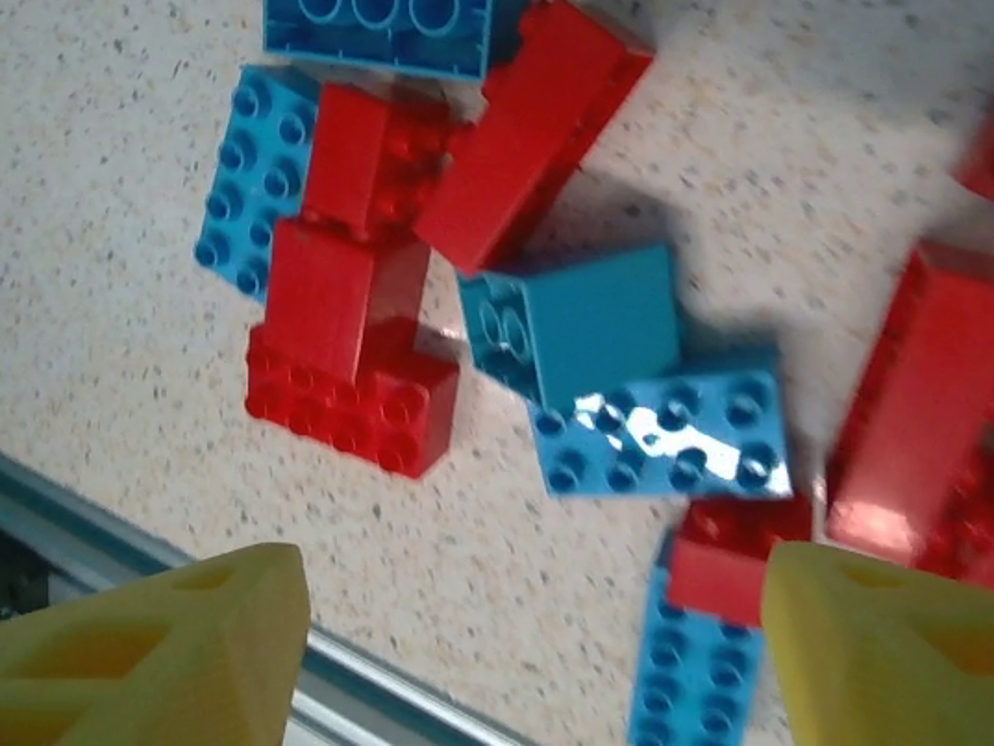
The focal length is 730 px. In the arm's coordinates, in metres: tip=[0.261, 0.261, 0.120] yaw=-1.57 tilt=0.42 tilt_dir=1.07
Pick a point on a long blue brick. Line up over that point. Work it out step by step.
Long blue brick: at (702, 430)
Going straight down, the gripper lands at: (672, 357)
Error right in the picture ≈ 0.008 m
Error up in the picture ≈ -0.016 m
Picture right, in the arm's axes = (cos(yaw), sin(yaw)) = (cos(-1.57), sin(-1.57)) = (0.001, -1.000)
Picture up, in the arm's axes = (-sin(yaw), cos(yaw)) = (1.000, 0.001)
Move = error right × picture right + error up × picture up = 0.008 × (0.001, -1.000) + (-0.016) × (1.000, 0.001) = (-0.016, -0.008) m
Target = tip + move = (0.261, 0.261) + (-0.016, -0.008) = (0.245, 0.253) m
Length of the move = √((-0.016)² + (-0.008)²) = 0.018 m
Lined up to begin with (within 0.02 m)? 0.018 < 0.02, so yes
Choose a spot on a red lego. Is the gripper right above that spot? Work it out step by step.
Red lego: at (576, 69)
Going straight down, the gripper lands at: (672, 357)
Error right in the picture ≈ -0.020 m
Error up in the picture ≈ 0.067 m
Picture right, in the arm's axes = (cos(yaw), sin(yaw)) = (cos(-1.57), sin(-1.57)) = (0.001, -1.000)
Picture up, in the arm's axes = (-sin(yaw), cos(yaw)) = (1.000, 0.001)
Move = error right × picture right + error up × picture up = -0.020 × (0.001, -1.000) + 0.067 × (1.000, 0.001) = (0.067, 0.020) m
Target = tip + move = (0.261, 0.261) + (0.067, 0.020) = (0.328, 0.281) m
Length of the move = √(0.067² + 0.020²) = 0.070 m
Lined up (within 0.02 m)? 0.070 ≥ 0.02, so no
